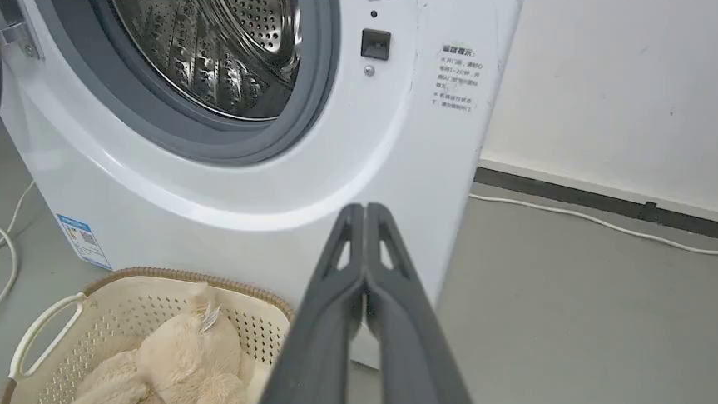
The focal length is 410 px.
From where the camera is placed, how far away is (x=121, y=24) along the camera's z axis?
0.489 meters

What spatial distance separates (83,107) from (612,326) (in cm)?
85.7

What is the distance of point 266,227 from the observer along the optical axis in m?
0.471

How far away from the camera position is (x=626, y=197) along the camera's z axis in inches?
33.59

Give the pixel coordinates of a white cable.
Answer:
[16,264]

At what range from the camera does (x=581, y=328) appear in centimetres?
68.8

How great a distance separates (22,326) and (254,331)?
1.325 ft

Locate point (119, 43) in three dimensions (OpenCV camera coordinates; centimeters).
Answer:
(-29.3, -19.3, 48.3)

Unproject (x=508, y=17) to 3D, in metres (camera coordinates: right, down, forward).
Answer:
(0.096, -0.118, 0.258)

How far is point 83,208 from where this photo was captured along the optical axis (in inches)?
23.36

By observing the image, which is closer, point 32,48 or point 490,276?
point 32,48

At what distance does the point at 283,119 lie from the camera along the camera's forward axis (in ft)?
1.265

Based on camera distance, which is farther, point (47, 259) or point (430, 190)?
point (47, 259)

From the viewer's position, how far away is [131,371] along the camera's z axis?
0.451 m

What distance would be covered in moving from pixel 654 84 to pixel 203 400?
867 millimetres

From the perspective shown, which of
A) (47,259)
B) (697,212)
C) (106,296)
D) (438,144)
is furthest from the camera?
(697,212)

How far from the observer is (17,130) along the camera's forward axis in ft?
1.728

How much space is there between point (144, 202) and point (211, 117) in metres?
0.141
